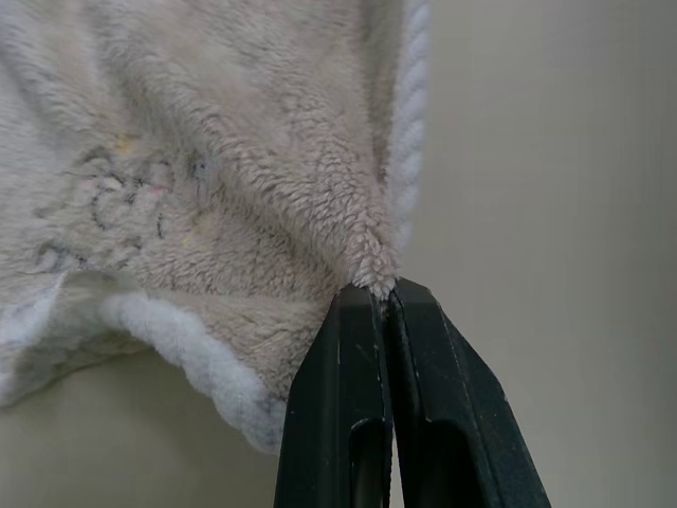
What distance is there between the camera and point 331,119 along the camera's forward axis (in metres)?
0.108

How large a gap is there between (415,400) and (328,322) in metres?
0.020

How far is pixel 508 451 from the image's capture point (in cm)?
5.6

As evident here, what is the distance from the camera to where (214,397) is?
80 millimetres

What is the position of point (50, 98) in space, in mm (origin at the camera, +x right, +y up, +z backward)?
(-87, 47, -124)

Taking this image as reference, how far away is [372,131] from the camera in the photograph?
107 millimetres

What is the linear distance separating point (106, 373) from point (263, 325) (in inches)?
2.21

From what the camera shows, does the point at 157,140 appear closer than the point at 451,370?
No

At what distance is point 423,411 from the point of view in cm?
6.1

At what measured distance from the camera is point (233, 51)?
12.2 cm

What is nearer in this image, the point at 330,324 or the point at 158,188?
the point at 330,324

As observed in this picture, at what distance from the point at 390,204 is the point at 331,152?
20 millimetres

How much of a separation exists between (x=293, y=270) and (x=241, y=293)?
1.4 cm

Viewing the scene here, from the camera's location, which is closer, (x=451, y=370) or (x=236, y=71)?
(x=451, y=370)

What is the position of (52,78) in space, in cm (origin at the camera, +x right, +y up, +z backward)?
(-8.5, 5.3, -12.4)

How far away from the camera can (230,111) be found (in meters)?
0.112

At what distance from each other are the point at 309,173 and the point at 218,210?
30 millimetres

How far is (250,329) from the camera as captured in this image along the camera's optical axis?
90mm

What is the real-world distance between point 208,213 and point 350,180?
0.043 m

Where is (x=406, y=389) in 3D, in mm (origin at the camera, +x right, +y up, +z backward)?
(11, -21, -66)

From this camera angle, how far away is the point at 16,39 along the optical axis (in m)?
0.125
